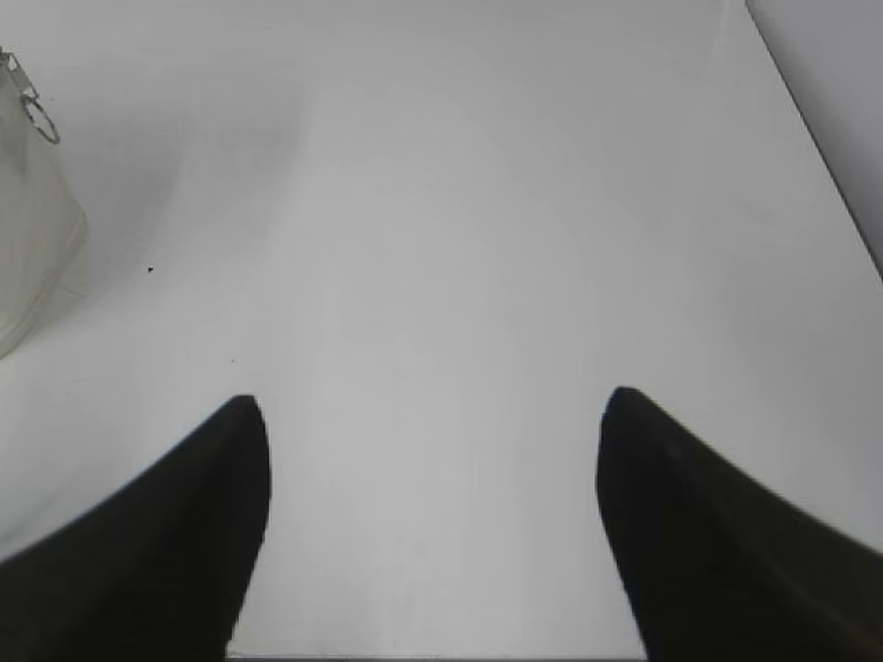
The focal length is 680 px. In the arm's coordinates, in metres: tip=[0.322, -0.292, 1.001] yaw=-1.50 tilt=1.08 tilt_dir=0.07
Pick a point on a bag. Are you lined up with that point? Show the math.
Bag: at (31, 222)
Spot straight below the gripper: below the image
Error right in the image ≈ -0.209 m
Error up in the image ≈ 0.205 m
Image right, in the arm's axes = (cos(yaw), sin(yaw)) = (cos(-1.50), sin(-1.50)) = (0.071, -0.997)
Image up, in the arm's axes = (-sin(yaw), cos(yaw)) = (0.997, 0.071)
Move = error right · image right + error up · image up = -0.209 · (0.071, -0.997) + 0.205 · (0.997, 0.071) = (0.190, 0.223) m
Target = tip + move = (0.322, -0.292) + (0.190, 0.223) = (0.512, -0.069) m
Distance to move = √(0.190² + 0.223²) = 0.293 m
Lined up (within 0.02 m)? 0.293 ≥ 0.02, so no
